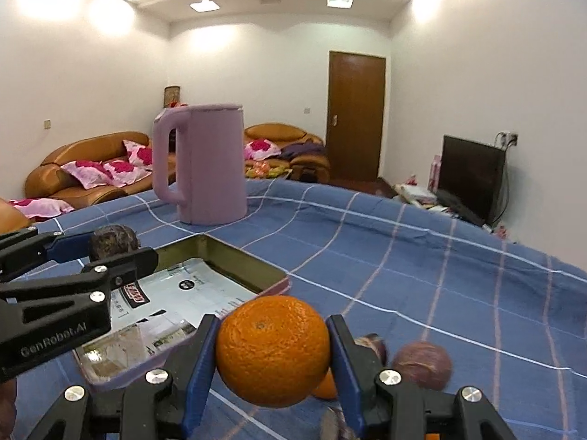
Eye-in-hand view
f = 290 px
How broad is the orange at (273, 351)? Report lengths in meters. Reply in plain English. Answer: The real-world width of the orange at (273, 351) is close to 0.04 m.
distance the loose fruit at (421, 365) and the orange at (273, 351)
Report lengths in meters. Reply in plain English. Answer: A straight line from the loose fruit at (421, 365) to the orange at (273, 351) would be 0.14 m long.
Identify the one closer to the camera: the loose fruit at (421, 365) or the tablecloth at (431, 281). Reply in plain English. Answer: For the loose fruit at (421, 365) versus the tablecloth at (431, 281), closer to the camera is the loose fruit.
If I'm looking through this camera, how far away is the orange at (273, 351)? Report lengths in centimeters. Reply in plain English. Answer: Relative to the camera, the orange at (273, 351) sits at a depth of 9 cm.
